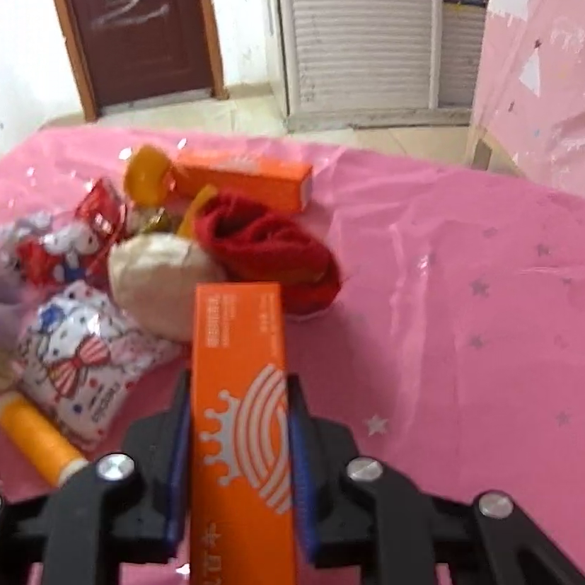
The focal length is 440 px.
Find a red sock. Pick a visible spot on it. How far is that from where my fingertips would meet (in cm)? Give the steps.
Where the fingertips would meet: pixel (241, 405), depth ~ 12.9 cm
Red sock: pixel (273, 250), depth ~ 15.3 cm
Ahead = object depth - fingertip depth = 15.3 - 12.9 = 2.4 cm
Right of the fingertips ~ 1.1 cm
Down from the fingertips ~ -4.9 cm
Distance = sqrt(ahead**2 + right**2 + down**2) = sqrt(2.4**2 + 1.1**2 + (-4.9)**2) = 5.6 cm
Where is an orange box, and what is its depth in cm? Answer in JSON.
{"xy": [241, 398], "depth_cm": 10.3}
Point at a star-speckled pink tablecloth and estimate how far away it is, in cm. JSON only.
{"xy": [478, 334], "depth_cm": 18.4}
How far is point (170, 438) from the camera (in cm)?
8.8
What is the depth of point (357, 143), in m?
1.884
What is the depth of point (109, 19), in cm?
213.6
